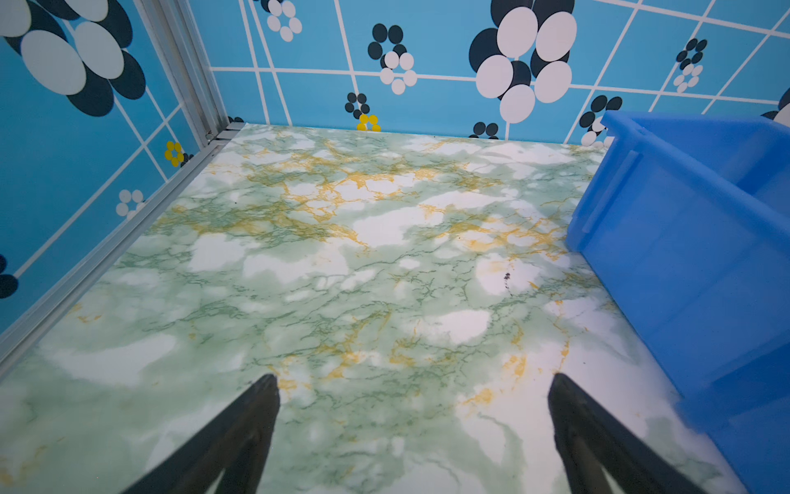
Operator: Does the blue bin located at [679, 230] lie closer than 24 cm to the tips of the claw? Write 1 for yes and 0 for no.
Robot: 1
